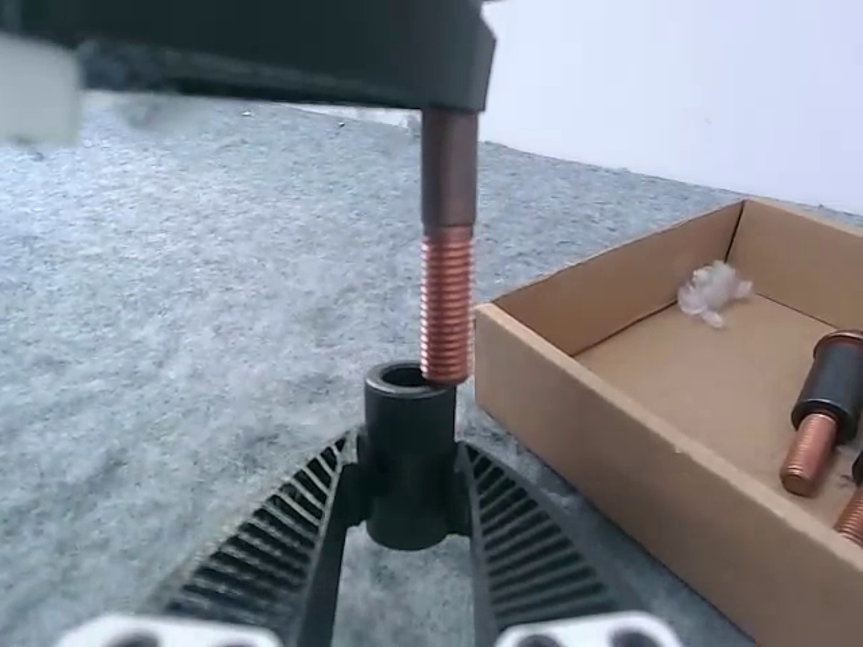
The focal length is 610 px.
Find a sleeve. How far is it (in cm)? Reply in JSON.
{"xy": [409, 421], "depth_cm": 10.8}
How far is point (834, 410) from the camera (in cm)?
18.3
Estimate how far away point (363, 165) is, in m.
0.439
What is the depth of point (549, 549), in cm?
8.9
